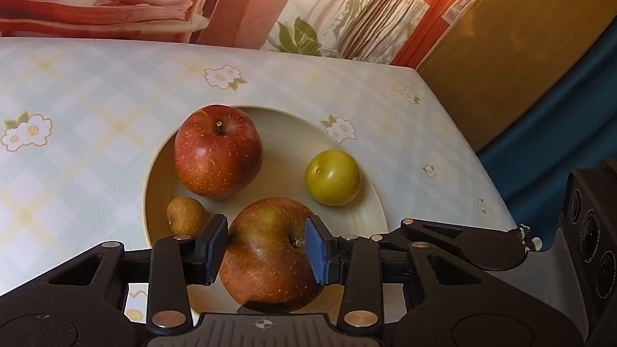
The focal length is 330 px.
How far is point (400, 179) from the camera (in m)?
0.348
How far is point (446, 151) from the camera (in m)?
0.429
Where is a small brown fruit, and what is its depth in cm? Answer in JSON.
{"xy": [184, 212], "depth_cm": 20.3}
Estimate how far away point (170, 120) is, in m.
0.275
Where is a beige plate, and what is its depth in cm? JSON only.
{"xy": [291, 141], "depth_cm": 29.6}
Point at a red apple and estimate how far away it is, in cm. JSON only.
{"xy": [216, 143], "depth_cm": 20.2}
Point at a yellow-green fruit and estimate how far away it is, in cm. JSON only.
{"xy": [332, 174], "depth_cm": 25.2}
